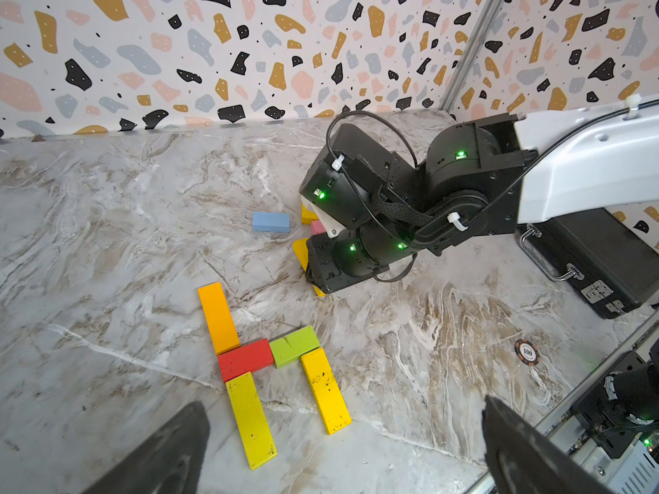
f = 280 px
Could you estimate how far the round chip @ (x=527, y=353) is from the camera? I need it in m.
0.42 meters
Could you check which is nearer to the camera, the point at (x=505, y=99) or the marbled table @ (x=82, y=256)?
the marbled table @ (x=82, y=256)
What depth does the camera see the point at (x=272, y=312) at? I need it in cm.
39 centimeters
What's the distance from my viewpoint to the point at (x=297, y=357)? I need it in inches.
14 inches
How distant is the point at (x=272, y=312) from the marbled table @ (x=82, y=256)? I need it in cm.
27 centimeters
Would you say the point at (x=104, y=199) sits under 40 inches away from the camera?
yes
